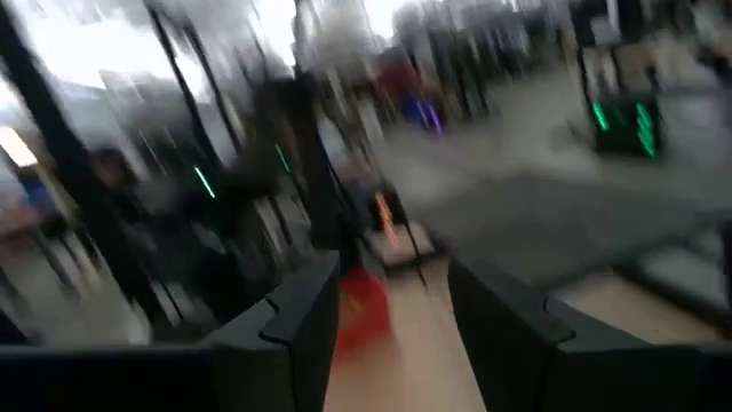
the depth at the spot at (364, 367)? Looks like 50.6 cm.
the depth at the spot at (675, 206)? Looks like 36.0 cm.
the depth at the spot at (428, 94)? Looks like 440.6 cm.
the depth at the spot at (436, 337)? Looks like 52.1 cm.
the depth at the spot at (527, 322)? Looks like 6.6 cm.
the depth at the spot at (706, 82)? Looks like 269.0 cm.
